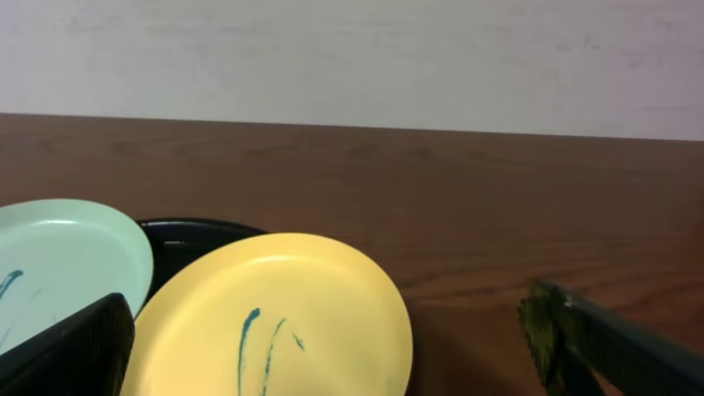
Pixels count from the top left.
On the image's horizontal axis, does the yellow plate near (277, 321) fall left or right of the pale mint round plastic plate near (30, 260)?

right

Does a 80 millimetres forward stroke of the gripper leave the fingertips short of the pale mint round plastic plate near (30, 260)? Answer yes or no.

yes

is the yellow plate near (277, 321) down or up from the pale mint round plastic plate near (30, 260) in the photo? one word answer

down

